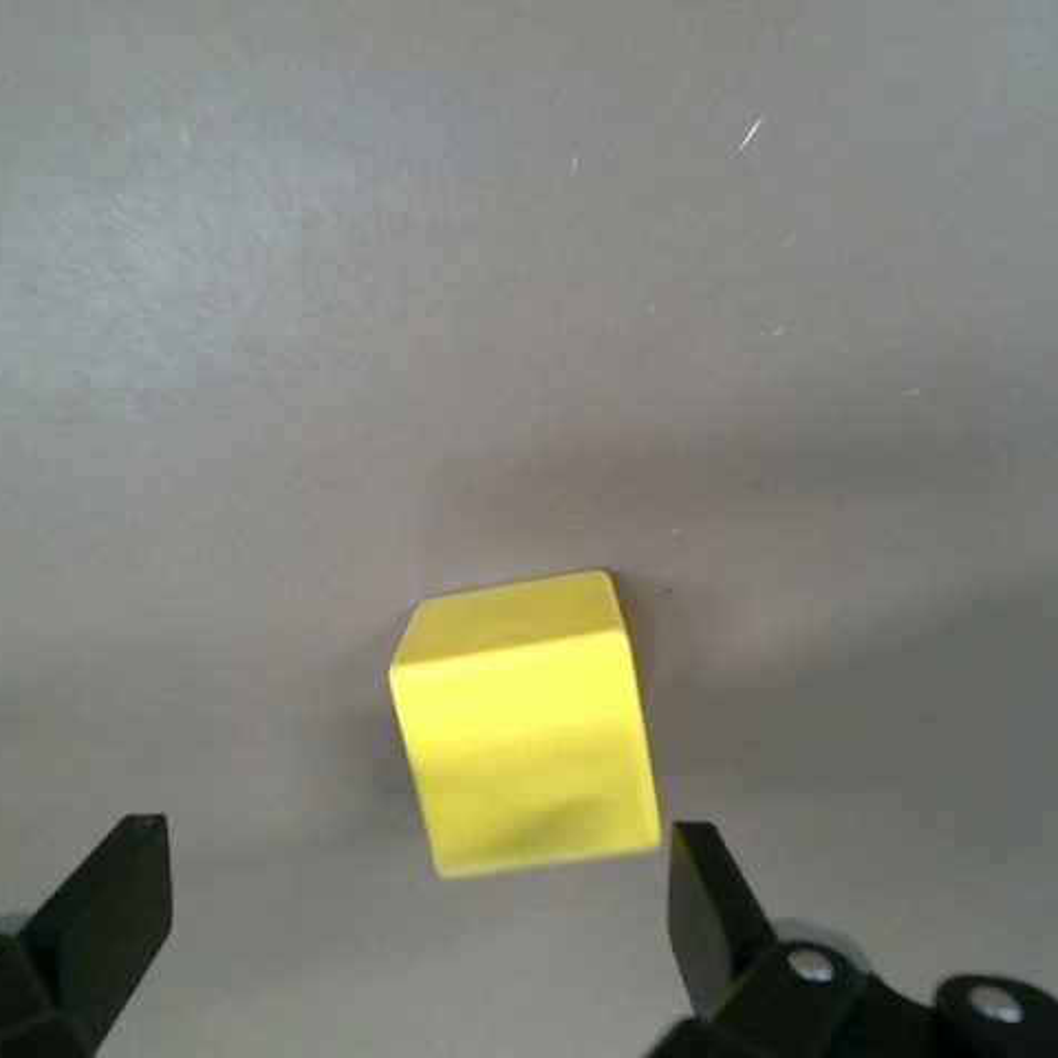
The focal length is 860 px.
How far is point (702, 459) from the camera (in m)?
0.21
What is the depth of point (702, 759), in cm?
22.4
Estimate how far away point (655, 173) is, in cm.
19.3
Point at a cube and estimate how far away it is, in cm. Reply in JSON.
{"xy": [525, 726], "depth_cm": 17.3}
